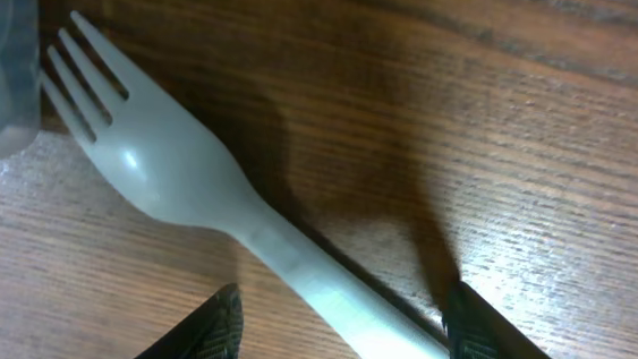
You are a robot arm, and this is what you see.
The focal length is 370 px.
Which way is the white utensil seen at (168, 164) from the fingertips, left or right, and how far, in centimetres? Left by 3.4 cm.
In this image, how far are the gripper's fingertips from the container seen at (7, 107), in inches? 3.4 in.
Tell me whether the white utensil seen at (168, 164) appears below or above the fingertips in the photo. Above.
